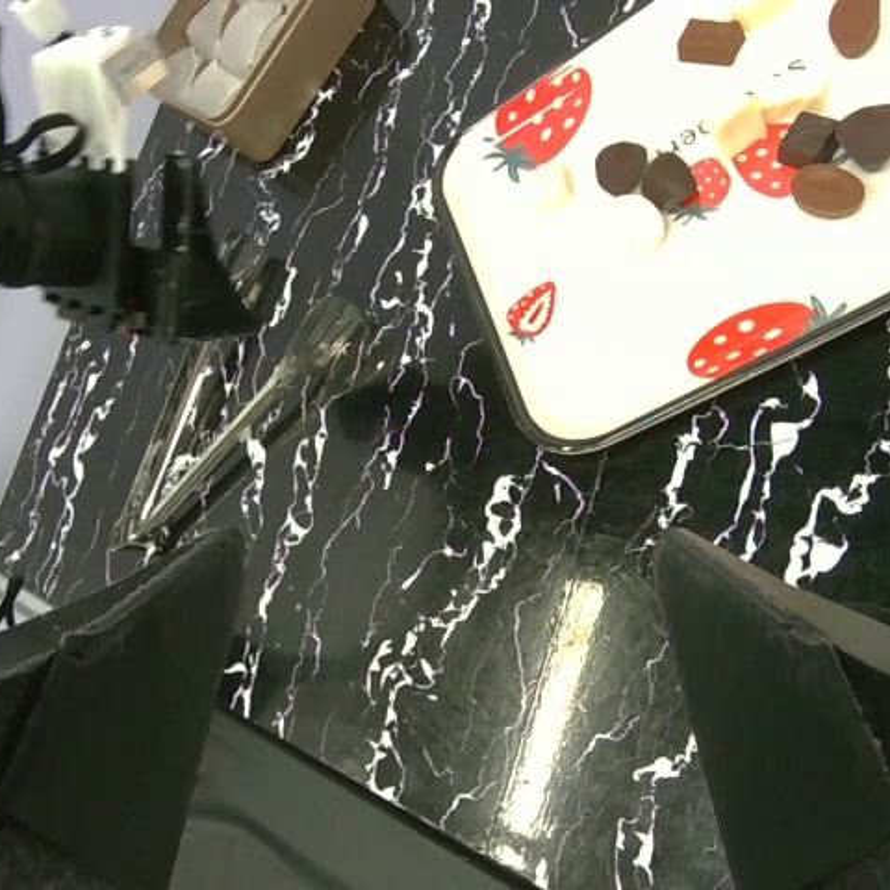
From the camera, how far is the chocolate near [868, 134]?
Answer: 368 millimeters
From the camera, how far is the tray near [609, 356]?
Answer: 423 millimeters
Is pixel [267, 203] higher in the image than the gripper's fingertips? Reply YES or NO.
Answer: YES
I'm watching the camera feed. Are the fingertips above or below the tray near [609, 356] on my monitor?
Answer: below
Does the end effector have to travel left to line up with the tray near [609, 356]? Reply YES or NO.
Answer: NO
